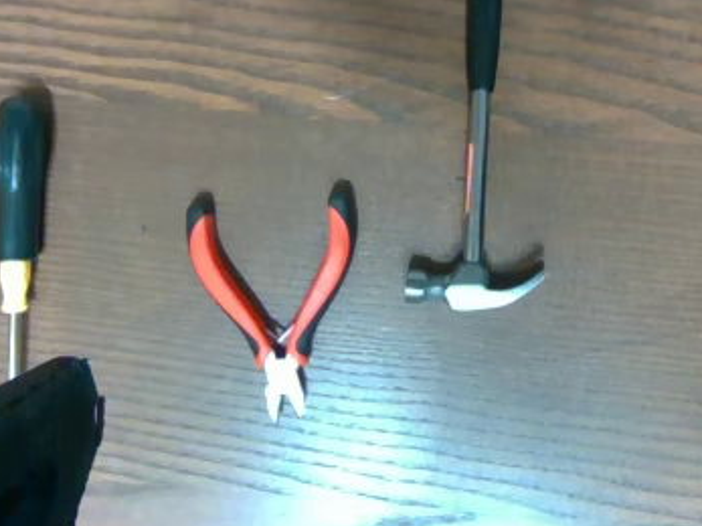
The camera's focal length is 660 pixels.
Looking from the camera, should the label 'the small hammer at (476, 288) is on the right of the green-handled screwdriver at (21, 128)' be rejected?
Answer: No.
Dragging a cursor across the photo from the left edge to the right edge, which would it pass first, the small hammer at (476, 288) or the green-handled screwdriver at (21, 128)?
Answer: The green-handled screwdriver.
